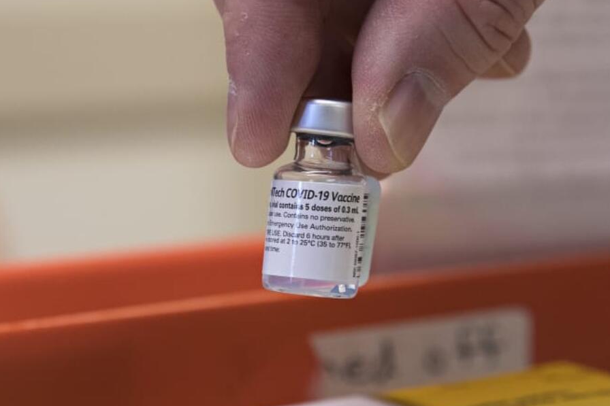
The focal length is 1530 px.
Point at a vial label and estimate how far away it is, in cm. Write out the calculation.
Position in the image: (316, 230)
Endpoints: (264, 248), (367, 211)
Size in the image = √((367 - 264)² + (248 - 211)²) = 109 px
Physical size ≈ 2.0 cm
Depth = focal length × physical size / size in the image = 1530 × 2.0 / 109 = 28.1 cm
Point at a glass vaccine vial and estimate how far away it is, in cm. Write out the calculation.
Position in the image: (320, 209)
Endpoints: (314, 294), (329, 100)
Size in the image = √((329 - 314)² + (294 - 100)²) = 195 px
Physical size ≈ 3.5 cm
Depth = focal length × physical size / size in the image = 1530 × 3.5 / 195 = 27.5 cm
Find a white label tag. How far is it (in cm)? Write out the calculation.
Position in the image: (423, 351)
Endpoints: (320, 366), (531, 336)
Size in the image = √((531 - 320)² + (366 - 336)²) = 213 px
Physical size ≈ 5.0 cm
Depth = focal length × physical size / size in the image = 1530 × 5.0 / 213 = 35.9 cm
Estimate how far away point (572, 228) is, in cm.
40.1
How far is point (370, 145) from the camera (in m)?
0.274
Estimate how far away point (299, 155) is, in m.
0.288
